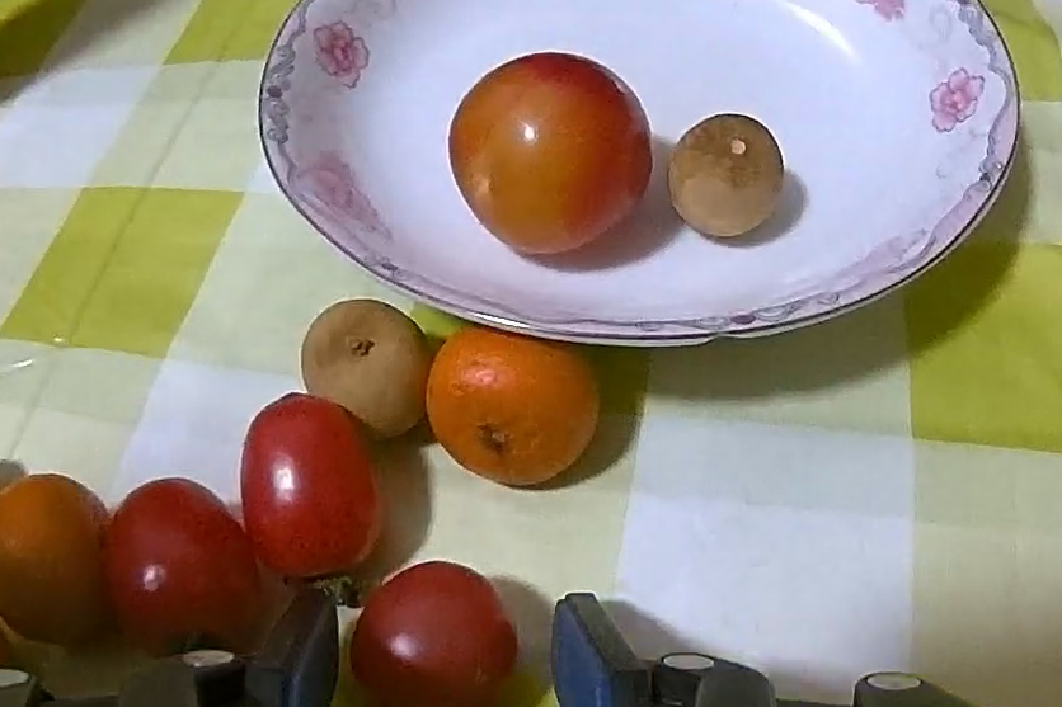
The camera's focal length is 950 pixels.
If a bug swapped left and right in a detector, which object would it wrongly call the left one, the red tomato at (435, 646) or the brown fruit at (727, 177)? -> the brown fruit
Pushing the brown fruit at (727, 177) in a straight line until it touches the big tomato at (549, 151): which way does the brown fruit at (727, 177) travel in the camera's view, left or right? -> left
